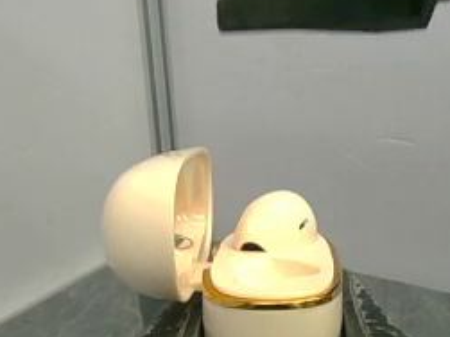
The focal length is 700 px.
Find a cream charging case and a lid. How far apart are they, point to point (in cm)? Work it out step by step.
Cream charging case: pixel (273, 303), depth ~ 10.2 cm
Lid: pixel (158, 205), depth ~ 10.4 cm
Gap across the image ~ 2.2 cm
Depth gap = 10.4 - 10.2 = 0.2 cm
Straight-line distance = sqrt(gap across the image**2 + depth gap**2) = sqrt(2.2**2 + 0.2**2) = 2.2 cm
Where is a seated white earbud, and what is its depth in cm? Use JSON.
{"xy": [278, 223], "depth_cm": 12.7}
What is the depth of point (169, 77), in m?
1.01
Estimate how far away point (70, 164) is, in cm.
91.1
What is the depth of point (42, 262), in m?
0.89
